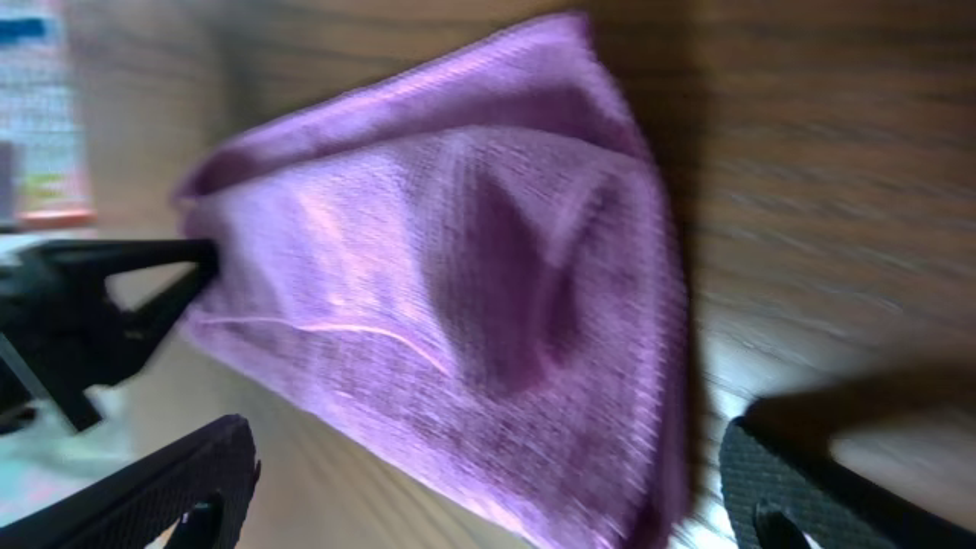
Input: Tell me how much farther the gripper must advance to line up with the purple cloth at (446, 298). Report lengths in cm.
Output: 3
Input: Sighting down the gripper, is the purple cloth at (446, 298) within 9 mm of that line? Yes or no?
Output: no
